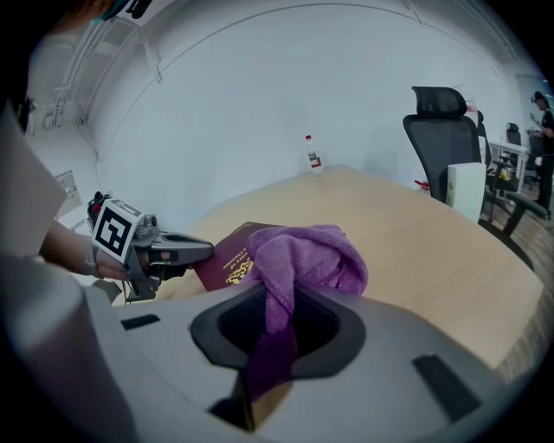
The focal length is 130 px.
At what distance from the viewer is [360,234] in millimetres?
210

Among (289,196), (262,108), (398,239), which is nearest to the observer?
(398,239)

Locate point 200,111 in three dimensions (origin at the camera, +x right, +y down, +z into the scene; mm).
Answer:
(-615, -825, 745)

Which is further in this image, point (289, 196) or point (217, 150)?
point (217, 150)

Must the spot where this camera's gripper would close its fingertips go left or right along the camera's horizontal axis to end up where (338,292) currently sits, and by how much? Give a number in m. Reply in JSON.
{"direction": "right", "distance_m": 0.046}

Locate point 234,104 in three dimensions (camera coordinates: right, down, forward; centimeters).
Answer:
(-32.7, -81.1, 72.7)

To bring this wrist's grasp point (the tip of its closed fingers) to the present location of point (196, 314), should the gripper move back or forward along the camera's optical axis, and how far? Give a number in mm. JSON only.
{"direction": "back", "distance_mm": 60}

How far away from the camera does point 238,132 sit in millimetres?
822

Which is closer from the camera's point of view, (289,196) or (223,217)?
(289,196)

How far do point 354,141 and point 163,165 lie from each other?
1657 millimetres

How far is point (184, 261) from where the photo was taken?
179 millimetres

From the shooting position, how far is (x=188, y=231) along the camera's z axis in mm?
622

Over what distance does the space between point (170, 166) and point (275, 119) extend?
101.9cm

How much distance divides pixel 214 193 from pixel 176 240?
3.043ft

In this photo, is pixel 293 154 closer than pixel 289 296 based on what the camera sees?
No

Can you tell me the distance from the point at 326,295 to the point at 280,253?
0.046 meters

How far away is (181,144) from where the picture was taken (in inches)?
33.92

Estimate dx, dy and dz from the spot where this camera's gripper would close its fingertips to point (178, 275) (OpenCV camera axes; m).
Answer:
(-0.178, 0.053, 0.085)

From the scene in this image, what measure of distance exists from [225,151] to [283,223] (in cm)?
85.4

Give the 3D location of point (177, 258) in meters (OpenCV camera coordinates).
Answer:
(-0.161, 0.064, 0.168)

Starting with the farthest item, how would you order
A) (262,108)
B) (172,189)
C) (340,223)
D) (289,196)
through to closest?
(172,189) → (262,108) → (289,196) → (340,223)

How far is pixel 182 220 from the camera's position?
1167 millimetres

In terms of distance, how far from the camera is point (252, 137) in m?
0.832

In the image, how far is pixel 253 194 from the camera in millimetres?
853

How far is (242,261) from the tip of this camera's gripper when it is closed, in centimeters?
9.1

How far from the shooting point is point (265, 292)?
0.089m

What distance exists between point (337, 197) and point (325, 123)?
714mm
